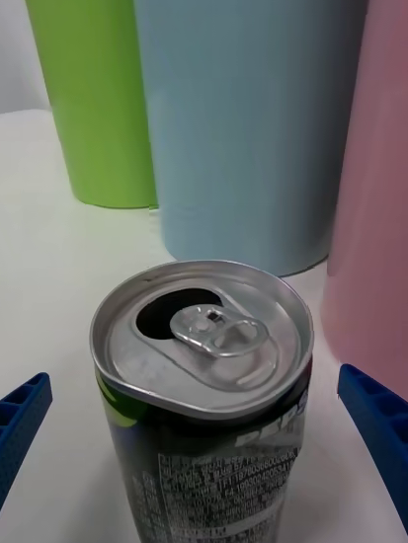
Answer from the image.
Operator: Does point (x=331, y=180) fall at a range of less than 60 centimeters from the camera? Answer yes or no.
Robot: yes
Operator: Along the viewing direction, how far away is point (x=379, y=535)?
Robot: 14.6 centimeters
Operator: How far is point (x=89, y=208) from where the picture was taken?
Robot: 39.6 centimeters
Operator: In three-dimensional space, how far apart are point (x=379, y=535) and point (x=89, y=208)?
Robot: 35.0 centimeters
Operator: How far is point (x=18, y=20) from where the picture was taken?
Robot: 73.3 centimeters
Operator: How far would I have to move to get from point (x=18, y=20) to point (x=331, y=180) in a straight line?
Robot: 77.9 centimeters
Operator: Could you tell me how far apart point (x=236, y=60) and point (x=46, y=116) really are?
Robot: 67.7 centimeters
